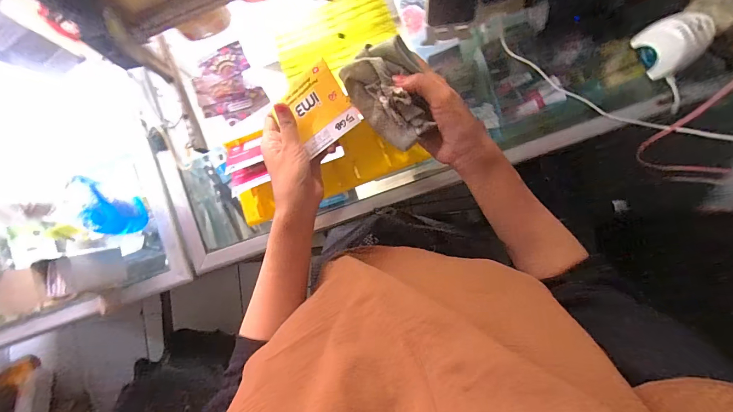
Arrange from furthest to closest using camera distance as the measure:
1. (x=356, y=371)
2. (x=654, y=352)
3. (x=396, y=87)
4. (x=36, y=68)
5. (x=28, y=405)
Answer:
(x=28, y=405), (x=654, y=352), (x=36, y=68), (x=396, y=87), (x=356, y=371)

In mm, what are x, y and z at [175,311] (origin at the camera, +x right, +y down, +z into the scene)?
(-835, 461, 1463)

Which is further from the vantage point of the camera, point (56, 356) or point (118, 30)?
point (56, 356)

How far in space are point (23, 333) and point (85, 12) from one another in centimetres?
51.6

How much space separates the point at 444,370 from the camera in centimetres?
19.1

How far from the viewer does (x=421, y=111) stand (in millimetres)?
355

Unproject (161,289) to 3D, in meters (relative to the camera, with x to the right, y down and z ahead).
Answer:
(-0.346, 0.140, 0.564)

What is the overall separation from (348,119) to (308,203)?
0.345ft

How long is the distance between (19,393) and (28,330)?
4.409 ft

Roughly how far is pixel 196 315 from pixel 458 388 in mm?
1597

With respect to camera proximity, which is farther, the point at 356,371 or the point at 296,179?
the point at 296,179

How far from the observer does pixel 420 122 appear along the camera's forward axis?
0.36 meters

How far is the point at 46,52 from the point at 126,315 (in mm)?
1311

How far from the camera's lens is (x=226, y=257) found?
21.68 inches

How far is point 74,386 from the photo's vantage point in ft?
4.88

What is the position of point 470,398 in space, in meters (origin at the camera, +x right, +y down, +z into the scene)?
(0.052, 0.096, 0.167)

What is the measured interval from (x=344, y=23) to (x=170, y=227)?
45.4 centimetres

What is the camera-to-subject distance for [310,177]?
38.8cm

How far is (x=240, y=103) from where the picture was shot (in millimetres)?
565

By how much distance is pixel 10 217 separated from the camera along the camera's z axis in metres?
0.38

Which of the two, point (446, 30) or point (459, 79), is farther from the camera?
point (459, 79)

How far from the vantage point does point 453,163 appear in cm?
38.0

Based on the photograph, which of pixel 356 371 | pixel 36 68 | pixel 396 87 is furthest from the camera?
pixel 36 68
